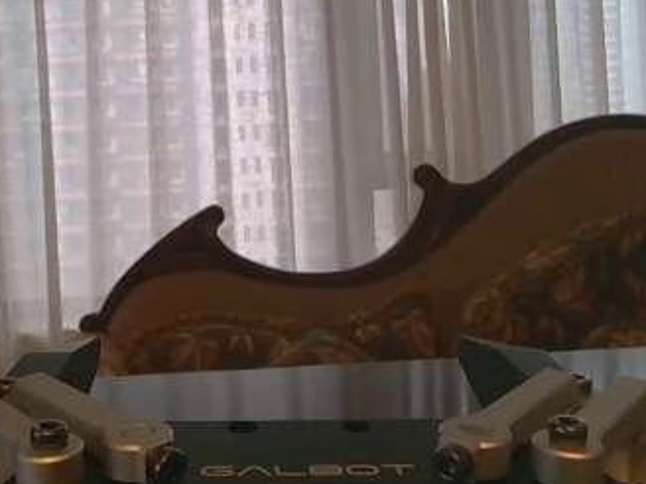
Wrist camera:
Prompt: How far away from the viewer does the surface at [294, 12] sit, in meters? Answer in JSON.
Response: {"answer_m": 2.492}

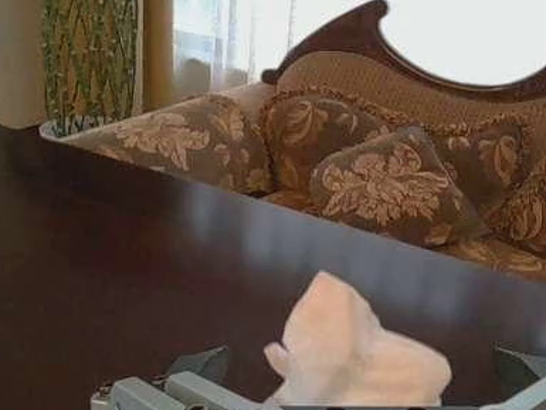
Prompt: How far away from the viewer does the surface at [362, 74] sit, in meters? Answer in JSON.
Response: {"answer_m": 1.605}

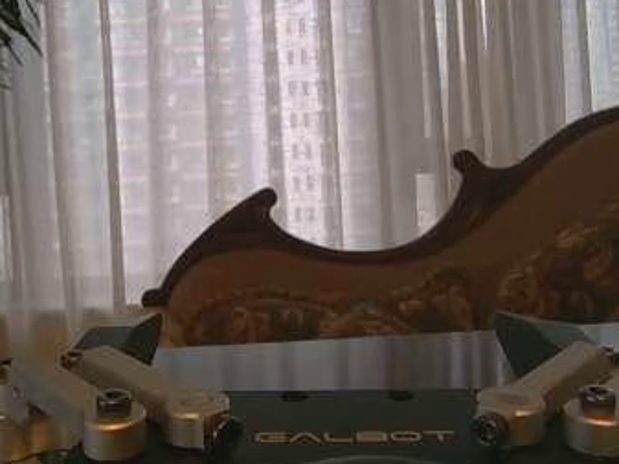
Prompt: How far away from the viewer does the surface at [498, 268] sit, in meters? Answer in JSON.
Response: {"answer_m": 1.844}

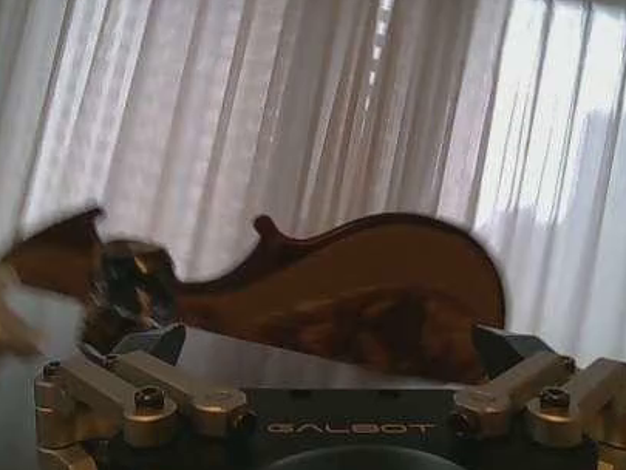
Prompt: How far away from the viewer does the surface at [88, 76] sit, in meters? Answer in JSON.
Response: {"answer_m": 2.533}

